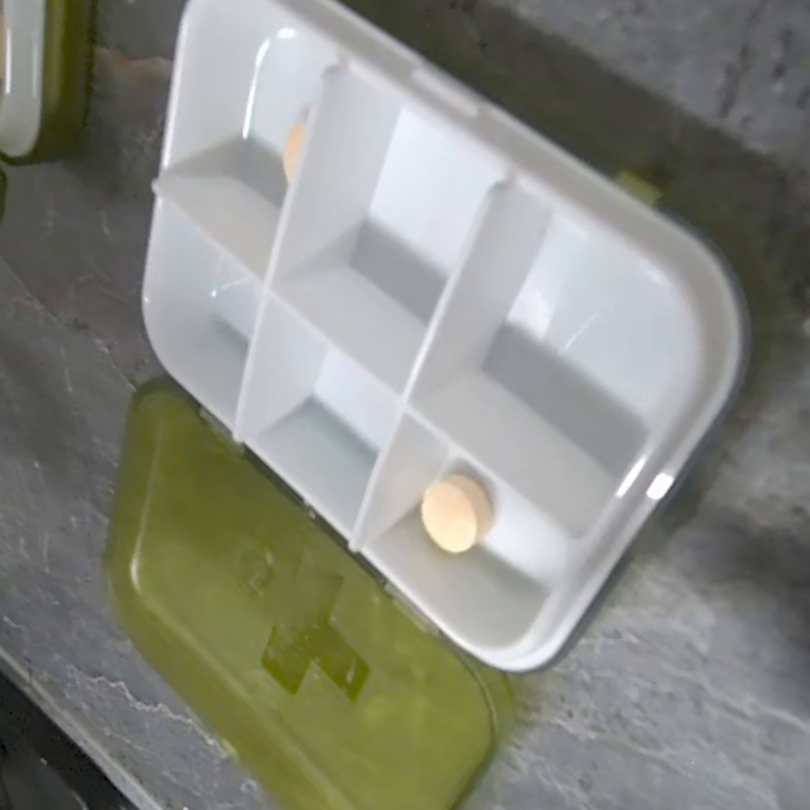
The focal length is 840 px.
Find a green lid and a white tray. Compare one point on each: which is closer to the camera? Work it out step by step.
Green lid: pixel (359, 716), depth: about 17.6 cm
White tray: pixel (544, 381), depth: about 12.6 cm
Compare the depths: 12.6 < 17.6
Closer to the camera: white tray
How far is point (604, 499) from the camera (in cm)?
11.9
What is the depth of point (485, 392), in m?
0.128
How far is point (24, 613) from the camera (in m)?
0.272
